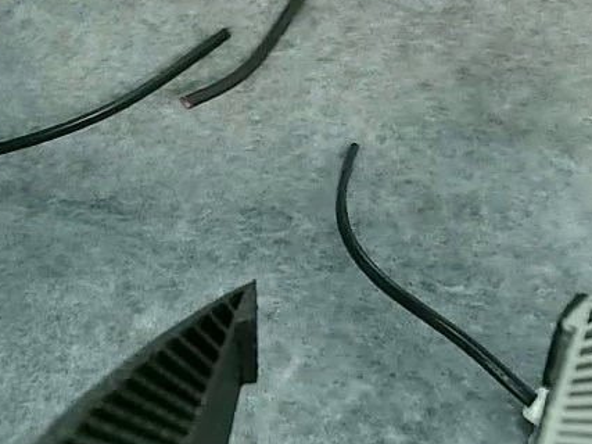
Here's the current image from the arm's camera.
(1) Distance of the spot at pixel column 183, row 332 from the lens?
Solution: Approximately 4.4 in.
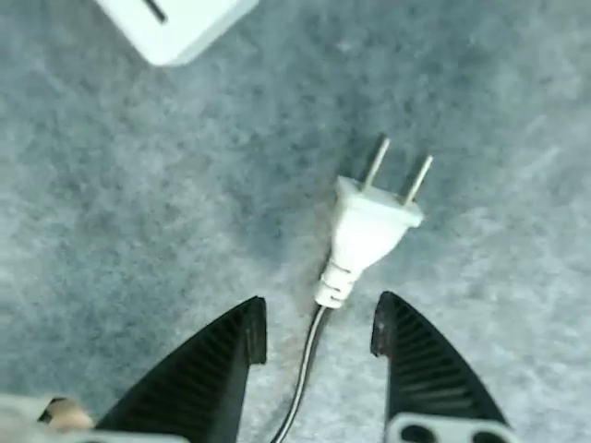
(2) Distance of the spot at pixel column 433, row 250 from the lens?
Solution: Approximately 4.9 in.
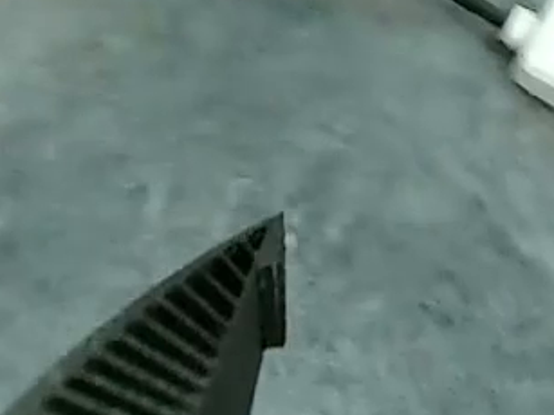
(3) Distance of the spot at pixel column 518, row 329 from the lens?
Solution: Approximately 9.1 in.
